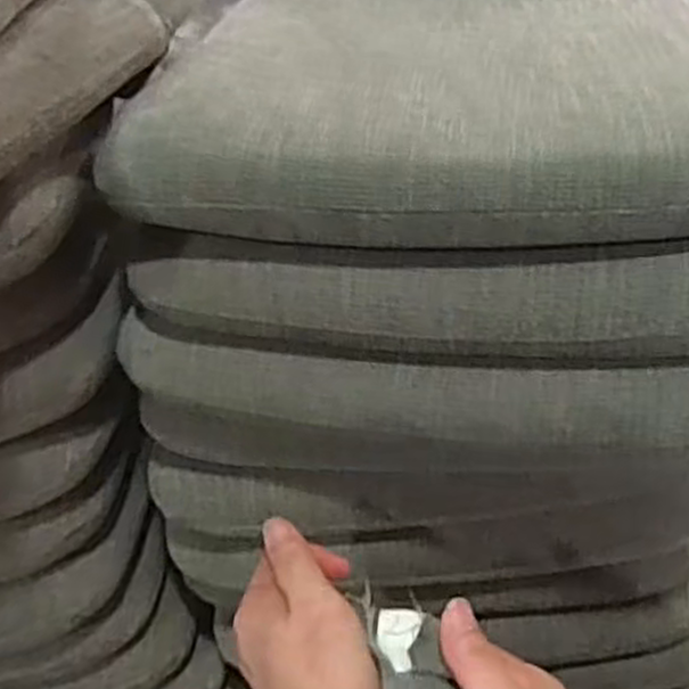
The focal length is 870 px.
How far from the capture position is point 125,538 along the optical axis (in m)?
0.714

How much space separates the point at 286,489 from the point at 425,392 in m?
0.161

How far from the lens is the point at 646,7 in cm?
65.7

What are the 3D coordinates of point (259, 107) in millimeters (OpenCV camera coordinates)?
(-52, -144, 517)

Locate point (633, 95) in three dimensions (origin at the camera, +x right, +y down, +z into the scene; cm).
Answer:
(17.3, -14.8, 49.5)

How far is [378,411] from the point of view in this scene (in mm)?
533

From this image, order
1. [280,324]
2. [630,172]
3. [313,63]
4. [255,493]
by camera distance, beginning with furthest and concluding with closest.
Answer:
[255,493], [313,63], [280,324], [630,172]

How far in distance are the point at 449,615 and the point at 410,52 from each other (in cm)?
36.6

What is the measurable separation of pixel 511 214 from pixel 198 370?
0.226 m

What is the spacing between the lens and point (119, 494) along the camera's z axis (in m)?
0.716

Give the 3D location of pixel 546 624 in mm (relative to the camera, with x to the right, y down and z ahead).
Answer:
(167, 229, 736)

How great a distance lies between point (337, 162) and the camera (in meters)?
0.469

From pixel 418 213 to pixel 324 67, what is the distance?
163mm

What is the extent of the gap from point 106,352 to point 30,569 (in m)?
0.178

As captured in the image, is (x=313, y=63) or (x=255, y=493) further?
(x=255, y=493)

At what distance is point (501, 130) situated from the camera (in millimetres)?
474

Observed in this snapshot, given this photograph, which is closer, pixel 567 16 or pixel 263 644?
pixel 263 644

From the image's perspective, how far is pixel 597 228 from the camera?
45.7cm

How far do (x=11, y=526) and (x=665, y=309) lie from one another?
46.2 cm

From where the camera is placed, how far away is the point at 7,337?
567mm

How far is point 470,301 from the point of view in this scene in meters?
0.490

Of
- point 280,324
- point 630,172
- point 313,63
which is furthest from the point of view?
point 313,63
